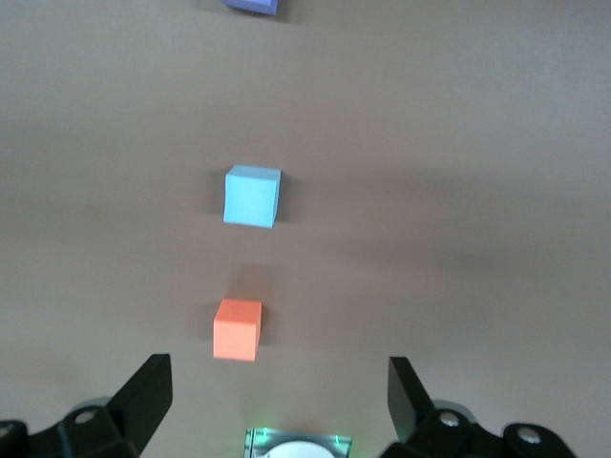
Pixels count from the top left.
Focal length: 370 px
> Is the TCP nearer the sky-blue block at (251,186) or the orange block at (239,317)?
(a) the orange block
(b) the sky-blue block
b
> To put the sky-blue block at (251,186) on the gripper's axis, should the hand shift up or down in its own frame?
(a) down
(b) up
b
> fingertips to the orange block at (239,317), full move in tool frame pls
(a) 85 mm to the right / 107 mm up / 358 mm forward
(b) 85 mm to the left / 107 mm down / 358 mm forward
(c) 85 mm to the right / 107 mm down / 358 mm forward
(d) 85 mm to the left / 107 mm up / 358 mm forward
b
